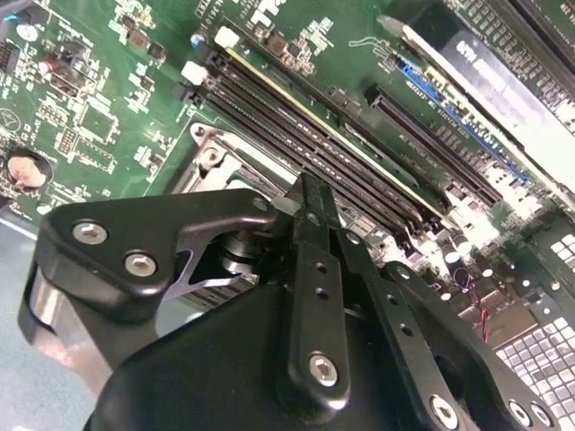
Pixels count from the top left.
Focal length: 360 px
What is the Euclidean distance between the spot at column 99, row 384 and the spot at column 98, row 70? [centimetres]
~16 centimetres
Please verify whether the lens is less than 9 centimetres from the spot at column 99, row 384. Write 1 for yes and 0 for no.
1
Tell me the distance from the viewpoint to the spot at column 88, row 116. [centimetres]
19 centimetres or so.
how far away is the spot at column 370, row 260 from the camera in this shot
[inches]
Approximately 5 inches.
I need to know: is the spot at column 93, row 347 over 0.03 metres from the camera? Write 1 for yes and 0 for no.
1
